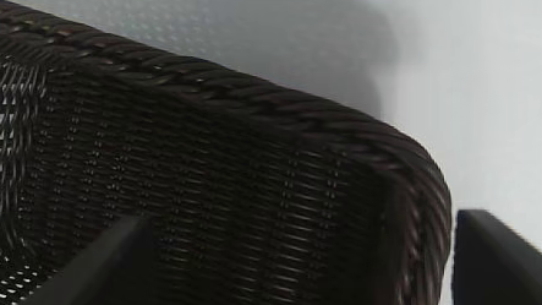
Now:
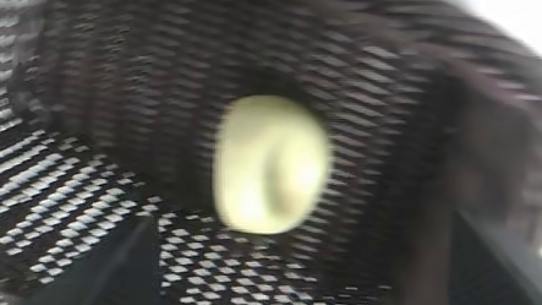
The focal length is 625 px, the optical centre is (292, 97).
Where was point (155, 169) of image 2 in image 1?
out of view
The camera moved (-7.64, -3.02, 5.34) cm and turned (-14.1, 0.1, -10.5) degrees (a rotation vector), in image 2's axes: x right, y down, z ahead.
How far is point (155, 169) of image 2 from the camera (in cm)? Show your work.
Match in image 1: out of view, so can't triangulate
Depth ≈ 32.7 cm
